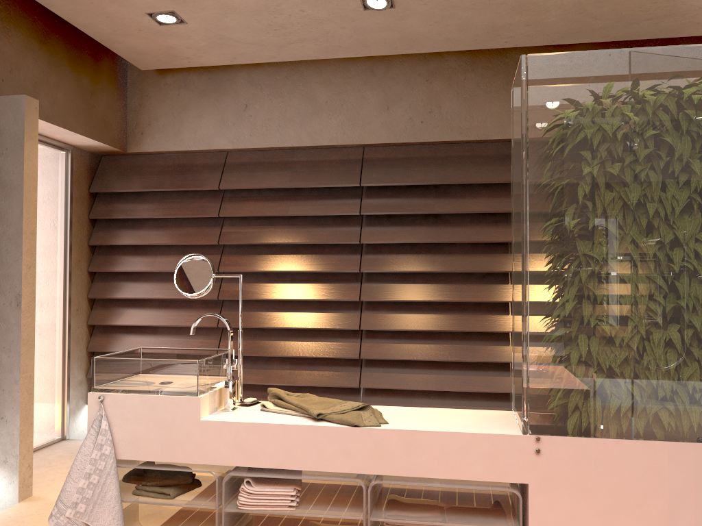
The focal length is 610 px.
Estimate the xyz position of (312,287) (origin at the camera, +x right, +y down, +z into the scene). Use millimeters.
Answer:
(-255, 168, 4079)

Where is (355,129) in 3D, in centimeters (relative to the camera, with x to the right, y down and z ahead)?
(3, -90, 409)

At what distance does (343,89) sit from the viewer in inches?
162

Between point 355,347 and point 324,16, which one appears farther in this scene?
point 355,347

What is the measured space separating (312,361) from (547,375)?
2403mm

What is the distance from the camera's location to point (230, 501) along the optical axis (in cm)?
211

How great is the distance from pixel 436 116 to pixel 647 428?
8.65ft

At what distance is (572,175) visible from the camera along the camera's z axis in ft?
6.20

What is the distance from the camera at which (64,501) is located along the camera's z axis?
2.04 m

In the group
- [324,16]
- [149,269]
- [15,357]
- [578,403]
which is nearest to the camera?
[578,403]

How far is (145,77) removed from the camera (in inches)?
172

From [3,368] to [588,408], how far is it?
2684 millimetres

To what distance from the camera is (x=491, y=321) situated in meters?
3.86

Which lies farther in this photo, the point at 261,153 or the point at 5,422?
the point at 261,153

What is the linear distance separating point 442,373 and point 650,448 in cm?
212

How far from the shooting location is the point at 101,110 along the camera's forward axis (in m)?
4.08

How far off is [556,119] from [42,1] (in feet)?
8.72

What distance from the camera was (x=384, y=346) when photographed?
3979 millimetres

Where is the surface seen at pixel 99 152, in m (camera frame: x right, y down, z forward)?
(-1.81, -0.80, 4.38)

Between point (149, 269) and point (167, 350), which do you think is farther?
point (149, 269)

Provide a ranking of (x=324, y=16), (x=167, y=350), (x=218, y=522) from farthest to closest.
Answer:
(x=324, y=16) → (x=167, y=350) → (x=218, y=522)

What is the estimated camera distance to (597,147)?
1881mm

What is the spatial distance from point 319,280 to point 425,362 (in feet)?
2.92
